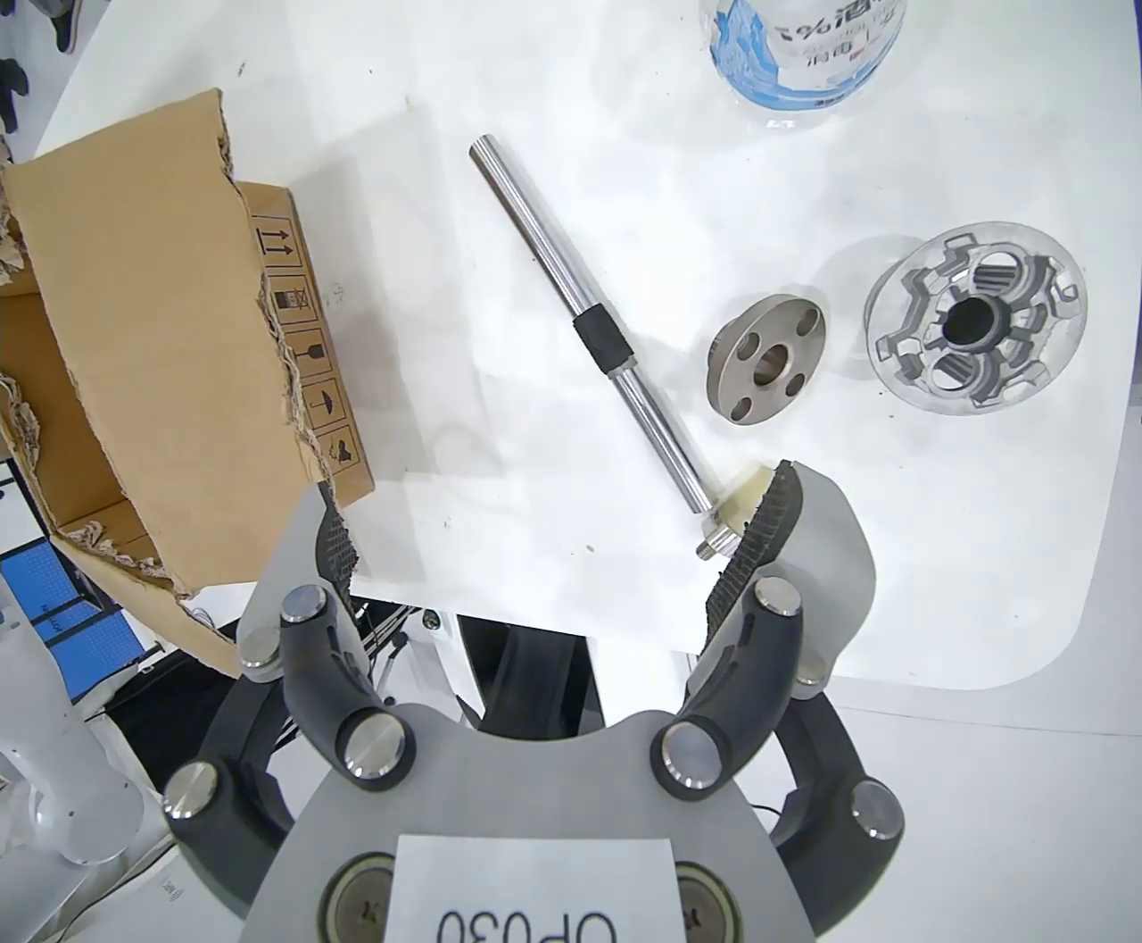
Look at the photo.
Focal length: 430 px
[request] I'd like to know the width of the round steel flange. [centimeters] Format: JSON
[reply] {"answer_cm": 5.8}
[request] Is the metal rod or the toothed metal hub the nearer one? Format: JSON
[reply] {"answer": "toothed metal hub"}
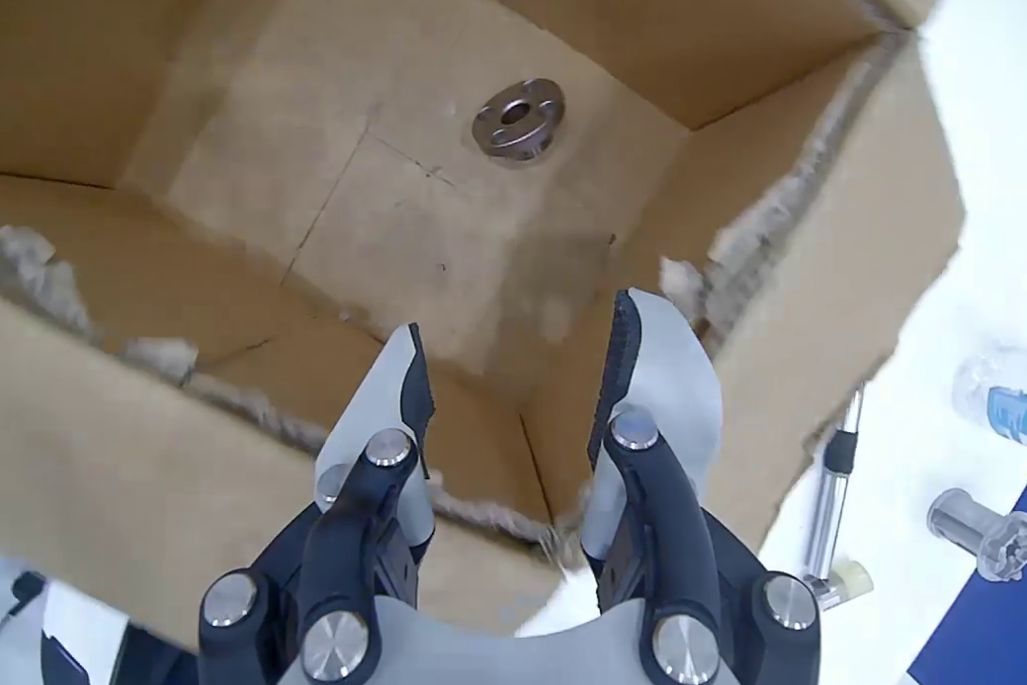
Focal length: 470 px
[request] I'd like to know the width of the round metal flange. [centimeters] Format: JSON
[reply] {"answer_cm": 6.2}
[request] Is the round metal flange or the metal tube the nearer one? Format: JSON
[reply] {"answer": "round metal flange"}
